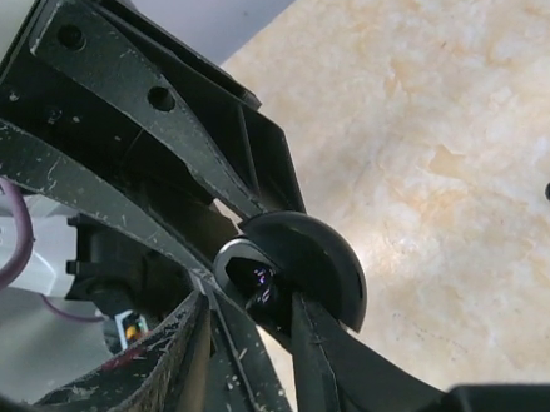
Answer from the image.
The depth of point 382,393 is 72 mm.
The depth of point 33,48 is 153 mm.
The depth of point 411,25 is 546 mm.
The depth of point 154,216 is 176 mm.
The depth of point 140,16 is 183 mm.
The depth of point 108,180 is 176 mm.
Point 115,31 appears at a camera distance of 155 mm.
